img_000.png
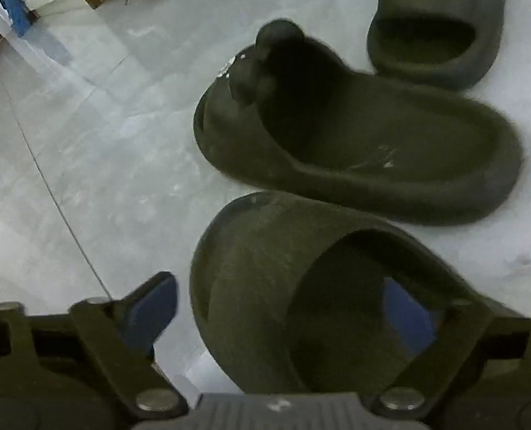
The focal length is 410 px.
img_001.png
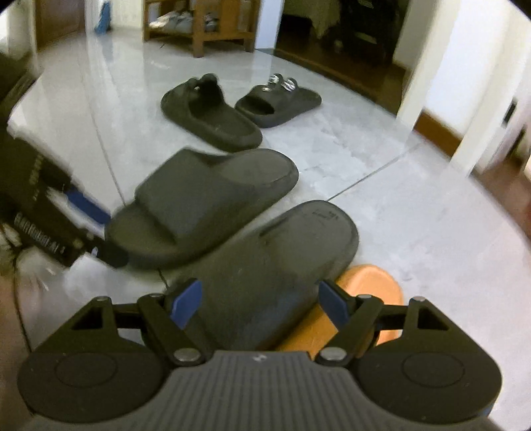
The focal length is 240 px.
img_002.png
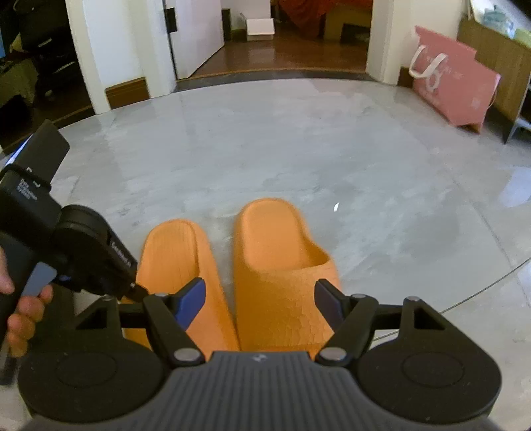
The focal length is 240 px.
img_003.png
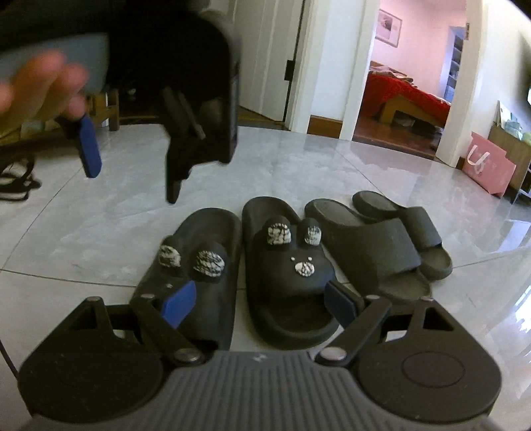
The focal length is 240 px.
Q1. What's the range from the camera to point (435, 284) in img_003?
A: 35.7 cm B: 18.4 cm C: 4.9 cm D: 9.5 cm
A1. A

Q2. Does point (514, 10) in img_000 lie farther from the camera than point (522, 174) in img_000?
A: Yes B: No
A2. A

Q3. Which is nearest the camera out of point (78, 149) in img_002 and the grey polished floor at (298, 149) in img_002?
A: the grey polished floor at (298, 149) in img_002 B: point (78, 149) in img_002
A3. A

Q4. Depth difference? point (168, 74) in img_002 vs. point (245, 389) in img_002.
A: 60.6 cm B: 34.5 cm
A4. A

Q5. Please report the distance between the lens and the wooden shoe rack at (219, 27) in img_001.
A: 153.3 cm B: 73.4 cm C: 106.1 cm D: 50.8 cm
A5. B

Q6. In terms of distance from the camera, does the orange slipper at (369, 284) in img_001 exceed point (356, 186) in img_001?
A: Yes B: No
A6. B

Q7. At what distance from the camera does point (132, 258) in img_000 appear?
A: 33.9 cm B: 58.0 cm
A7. A

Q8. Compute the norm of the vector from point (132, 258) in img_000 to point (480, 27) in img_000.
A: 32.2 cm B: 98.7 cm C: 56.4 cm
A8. A

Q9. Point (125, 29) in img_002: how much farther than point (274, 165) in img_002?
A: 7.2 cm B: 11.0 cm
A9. A

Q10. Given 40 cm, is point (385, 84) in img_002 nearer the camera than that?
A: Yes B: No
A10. B

